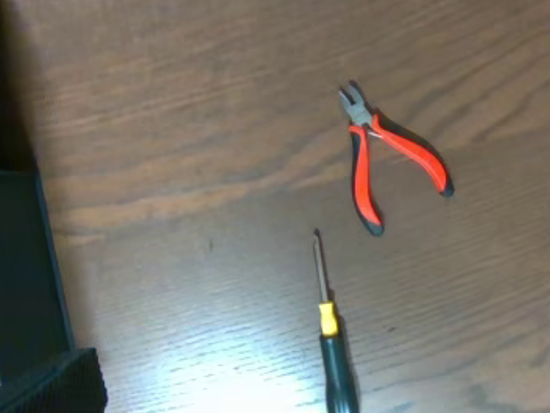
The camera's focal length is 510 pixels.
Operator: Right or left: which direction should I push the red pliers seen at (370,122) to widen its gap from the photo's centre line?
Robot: Right.
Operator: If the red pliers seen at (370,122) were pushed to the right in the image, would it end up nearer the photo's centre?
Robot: No.
